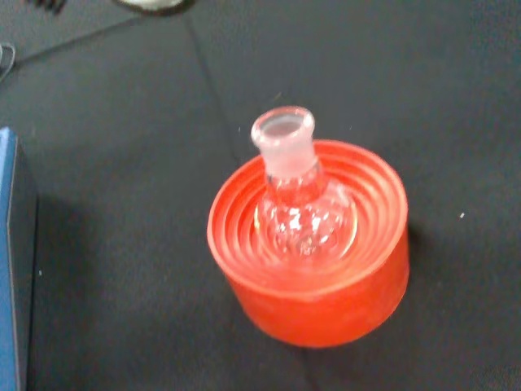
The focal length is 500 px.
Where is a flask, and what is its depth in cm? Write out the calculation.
Position in the image: (301, 204)
Opposite edges: (301, 108), (307, 268)
Span in the image = √((307 − 301)² + (268 − 108)²) = 160 px
Physical span ≈ 7.3 cm
Depth = focal length × physical span / span in the image = 500 × 7.3 / 160 = 22.8 cm
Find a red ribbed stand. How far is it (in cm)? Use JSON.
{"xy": [313, 284], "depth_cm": 21.5}
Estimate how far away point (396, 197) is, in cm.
23.0
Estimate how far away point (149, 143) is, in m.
0.380
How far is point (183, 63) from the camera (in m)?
0.445
